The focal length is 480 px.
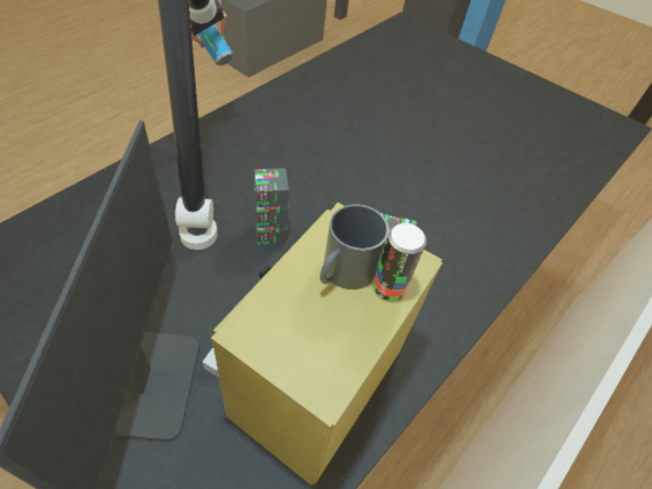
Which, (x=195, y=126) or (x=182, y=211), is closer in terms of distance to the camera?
(x=195, y=126)

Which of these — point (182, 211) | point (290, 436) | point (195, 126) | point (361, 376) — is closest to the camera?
point (361, 376)

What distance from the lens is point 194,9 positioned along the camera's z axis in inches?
40.54

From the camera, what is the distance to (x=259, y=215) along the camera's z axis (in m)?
1.149

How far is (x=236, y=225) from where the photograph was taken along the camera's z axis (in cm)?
127.4

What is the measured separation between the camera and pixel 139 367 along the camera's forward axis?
3.027 ft

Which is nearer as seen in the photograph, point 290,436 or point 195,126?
point 290,436

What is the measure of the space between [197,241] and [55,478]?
66.4cm

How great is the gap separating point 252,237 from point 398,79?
35.11 inches

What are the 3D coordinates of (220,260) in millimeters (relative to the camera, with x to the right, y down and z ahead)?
(-266, 40, 1199)

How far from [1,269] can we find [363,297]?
2.986ft

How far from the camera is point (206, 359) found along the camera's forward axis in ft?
3.288

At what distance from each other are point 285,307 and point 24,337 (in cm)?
66.7

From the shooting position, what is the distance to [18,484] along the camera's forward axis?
1642 millimetres

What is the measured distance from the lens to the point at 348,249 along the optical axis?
69.9 centimetres

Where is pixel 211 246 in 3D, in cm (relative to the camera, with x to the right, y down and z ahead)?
(-29.5, 0.6, 122.2)

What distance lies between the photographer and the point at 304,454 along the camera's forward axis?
805 mm

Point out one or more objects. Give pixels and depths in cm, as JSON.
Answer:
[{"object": "mug", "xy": [354, 234], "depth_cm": 80.1}, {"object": "monitor", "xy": [102, 349], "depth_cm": 70.6}, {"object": "can", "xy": [399, 261], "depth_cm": 68.7}]
